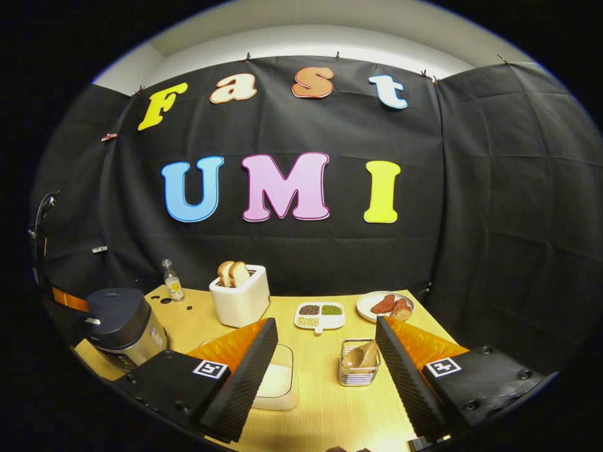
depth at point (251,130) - 0.77 metres
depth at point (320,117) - 0.79 metres
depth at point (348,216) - 0.85 metres
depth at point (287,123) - 0.78 metres
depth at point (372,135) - 0.82 metres
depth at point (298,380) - 0.32 metres
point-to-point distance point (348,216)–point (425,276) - 0.57 metres
